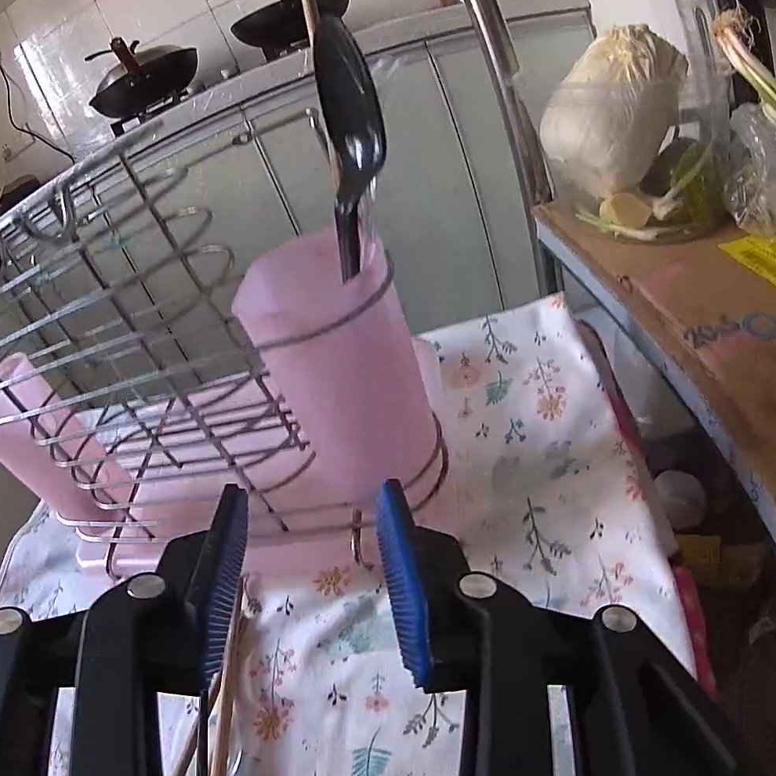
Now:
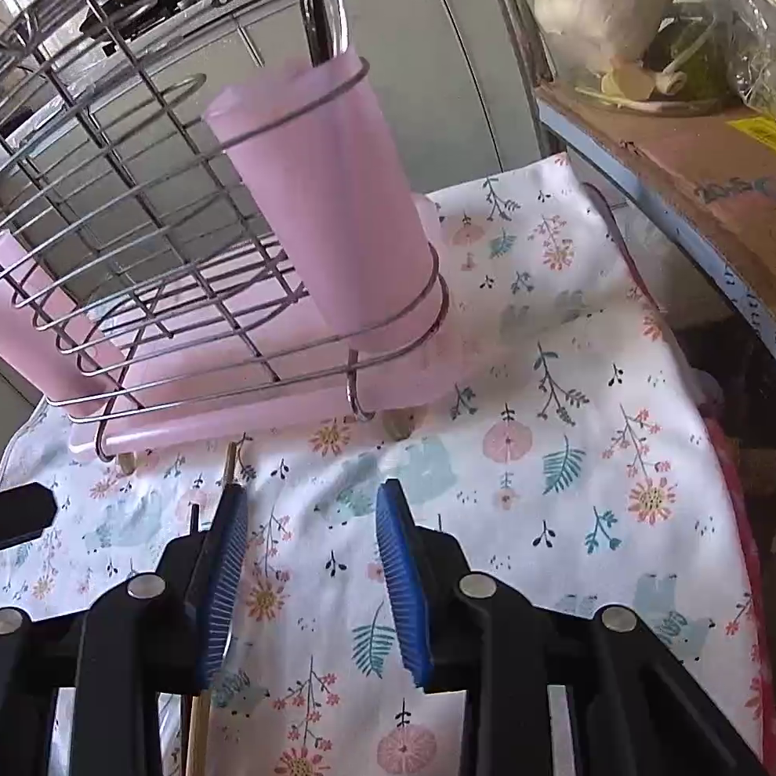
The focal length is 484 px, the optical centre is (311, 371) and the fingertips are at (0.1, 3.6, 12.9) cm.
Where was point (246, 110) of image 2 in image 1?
[279, 319]
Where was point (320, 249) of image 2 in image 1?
[334, 424]
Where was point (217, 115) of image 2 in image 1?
[251, 316]
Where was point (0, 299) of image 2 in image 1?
[19, 430]
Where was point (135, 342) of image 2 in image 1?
[143, 467]
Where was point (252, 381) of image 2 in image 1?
[262, 528]
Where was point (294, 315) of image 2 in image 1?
[306, 479]
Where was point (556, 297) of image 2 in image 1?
[547, 447]
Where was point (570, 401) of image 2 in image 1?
[553, 553]
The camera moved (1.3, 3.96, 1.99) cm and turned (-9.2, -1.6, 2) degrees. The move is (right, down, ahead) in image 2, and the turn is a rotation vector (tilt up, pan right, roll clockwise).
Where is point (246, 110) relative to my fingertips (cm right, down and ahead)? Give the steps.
In image 1: (279, 319)
Lens distortion: too large to triangulate
Depth by eye ≈ 13.7 cm
Right of the camera ≈ -2.1 cm
Down from the camera ≈ -8.3 cm
From the fingertips = (right, down, depth) - fingertips = (-2.1, -8.3, 13.7) - (0.1, 3.6, 12.9) = (-2.2, -11.9, 0.8) cm
Is that point where the fingertips would close? no
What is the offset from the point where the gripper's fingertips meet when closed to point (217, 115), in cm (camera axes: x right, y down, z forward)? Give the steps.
In image 1: (251, 316)
Lens distortion: too large to triangulate
Depth by eye ≈ 14.3 cm
Right of the camera ≈ -3.1 cm
Down from the camera ≈ -8.5 cm
From the fingertips = (right, down, depth) - fingertips = (-3.1, -8.5, 14.3) - (0.1, 3.6, 12.9) = (-3.2, -12.1, 1.4) cm
Is that point where the fingertips would close? no
